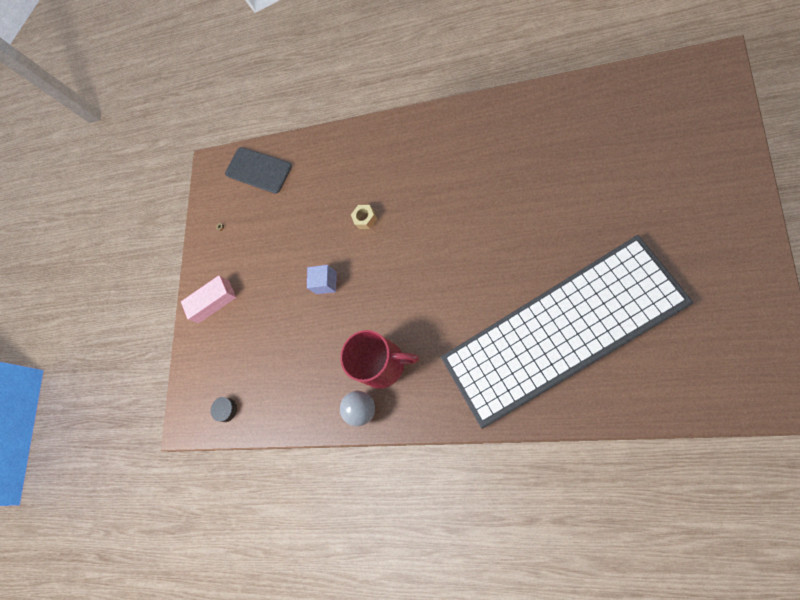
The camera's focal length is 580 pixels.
Input: Let me know whether the phone at x=258, y=170 exceeds 5 inches in width. (yes/no)
Output: No.
Input: Do you know how wide the ball at x=357, y=408 is? Give it in inches. Roughly is fine.
Output: About 2 inches.
Input: Based on this photo, what's the distance between the nut at x=362, y=211 and the phone at x=258, y=170? Give it in inches. Roughly is fine.
Output: About 10 inches.
